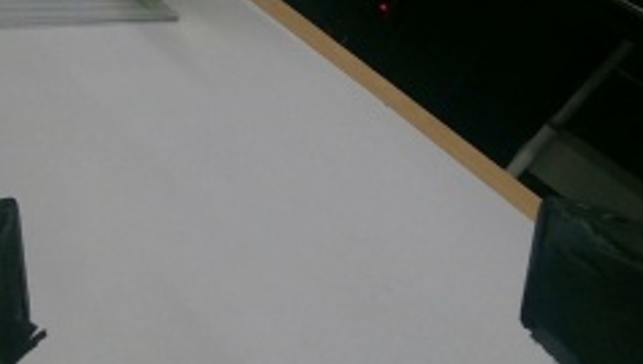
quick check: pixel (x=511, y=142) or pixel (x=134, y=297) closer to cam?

pixel (x=134, y=297)

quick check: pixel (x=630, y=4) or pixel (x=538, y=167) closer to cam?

pixel (x=630, y=4)

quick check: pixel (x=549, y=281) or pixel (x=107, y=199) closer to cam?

pixel (x=549, y=281)

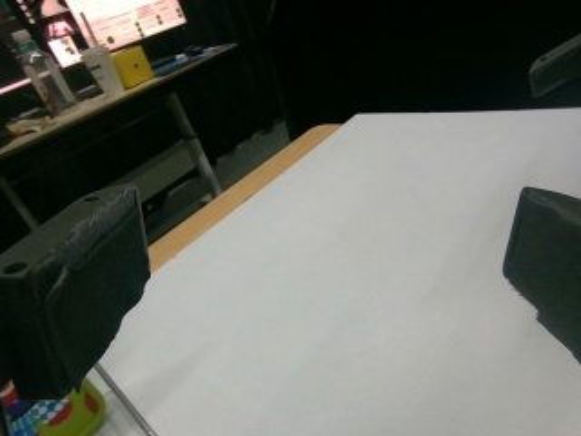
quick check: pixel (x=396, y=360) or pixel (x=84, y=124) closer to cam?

pixel (x=396, y=360)

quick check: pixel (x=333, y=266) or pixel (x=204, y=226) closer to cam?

pixel (x=333, y=266)

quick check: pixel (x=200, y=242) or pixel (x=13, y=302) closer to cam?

pixel (x=13, y=302)

